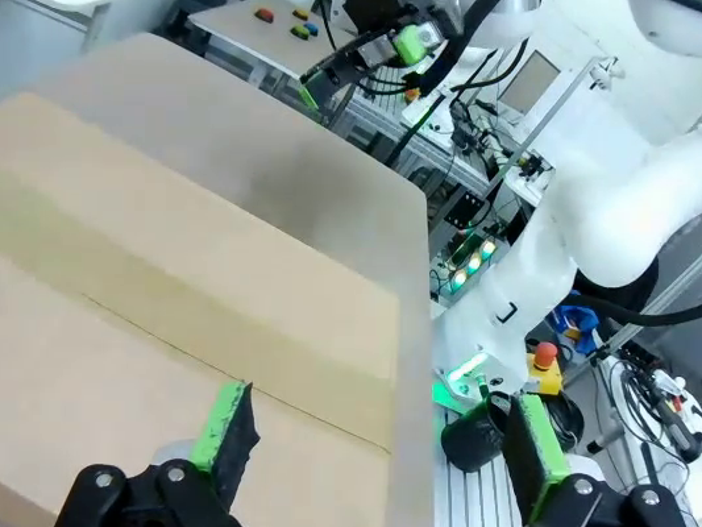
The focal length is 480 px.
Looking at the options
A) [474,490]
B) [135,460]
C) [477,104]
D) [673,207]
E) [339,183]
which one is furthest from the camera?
[477,104]

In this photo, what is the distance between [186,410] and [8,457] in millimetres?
90

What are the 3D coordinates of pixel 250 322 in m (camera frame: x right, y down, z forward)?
(-0.059, 0.034, 0.277)

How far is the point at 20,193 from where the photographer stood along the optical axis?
0.250 m

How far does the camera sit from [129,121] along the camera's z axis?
56.6 centimetres

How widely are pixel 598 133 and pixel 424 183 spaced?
2.270 feet

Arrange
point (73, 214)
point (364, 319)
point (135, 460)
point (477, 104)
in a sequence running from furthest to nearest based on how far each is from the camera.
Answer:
point (477, 104)
point (364, 319)
point (73, 214)
point (135, 460)

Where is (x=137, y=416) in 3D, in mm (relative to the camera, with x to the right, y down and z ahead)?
(-98, 70, 197)

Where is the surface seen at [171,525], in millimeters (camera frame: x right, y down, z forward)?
(-39, 56, 87)

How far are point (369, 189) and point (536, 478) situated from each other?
2.179 feet

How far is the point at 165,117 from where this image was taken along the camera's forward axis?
61.5cm

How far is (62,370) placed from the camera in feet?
0.628

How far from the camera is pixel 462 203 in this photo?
5.780 feet

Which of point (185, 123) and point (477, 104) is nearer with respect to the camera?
point (185, 123)

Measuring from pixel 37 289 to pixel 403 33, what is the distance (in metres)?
0.294

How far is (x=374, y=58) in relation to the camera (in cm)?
38.3

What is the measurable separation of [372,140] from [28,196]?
1.472 meters

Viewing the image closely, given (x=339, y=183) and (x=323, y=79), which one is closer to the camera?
(x=323, y=79)

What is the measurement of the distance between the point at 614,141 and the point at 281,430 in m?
1.753

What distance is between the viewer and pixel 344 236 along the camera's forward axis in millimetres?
606

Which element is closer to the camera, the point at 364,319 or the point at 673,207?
the point at 364,319

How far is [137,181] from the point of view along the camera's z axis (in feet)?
1.036

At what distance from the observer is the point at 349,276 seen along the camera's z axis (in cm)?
36.3
